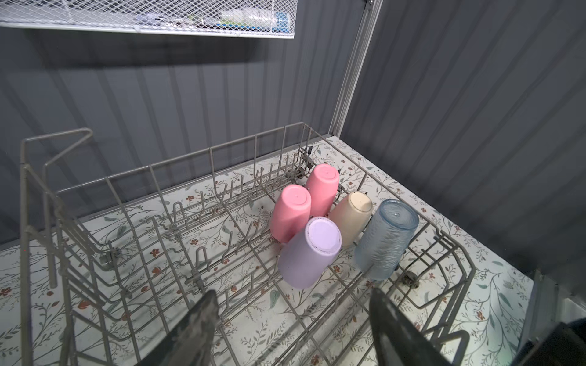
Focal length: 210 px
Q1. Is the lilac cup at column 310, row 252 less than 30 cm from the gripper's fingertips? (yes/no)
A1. yes

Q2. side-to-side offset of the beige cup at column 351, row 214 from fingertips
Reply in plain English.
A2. With respect to the gripper tips, the lateral displacement of the beige cup at column 351, row 214 is 11.6 cm to the right.

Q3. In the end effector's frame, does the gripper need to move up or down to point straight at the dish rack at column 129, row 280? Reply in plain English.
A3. In the gripper's frame, the vertical direction toward the dish rack at column 129, row 280 is down.

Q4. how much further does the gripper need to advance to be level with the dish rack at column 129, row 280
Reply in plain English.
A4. Only counting the approach direction, the dish rack at column 129, row 280 is forward of the fingertip plane by 20.7 cm.

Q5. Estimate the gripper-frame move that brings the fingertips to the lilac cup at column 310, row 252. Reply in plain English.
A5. In gripper coordinates, the offset from the fingertips to the lilac cup at column 310, row 252 is 2.8 cm to the right, 13.2 cm down and 16.5 cm forward.

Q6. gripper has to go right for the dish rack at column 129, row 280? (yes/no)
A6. no

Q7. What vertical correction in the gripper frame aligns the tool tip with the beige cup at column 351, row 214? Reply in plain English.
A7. In the gripper's frame, the vertical correction needed to align with the beige cup at column 351, row 214 is 14.1 cm down.

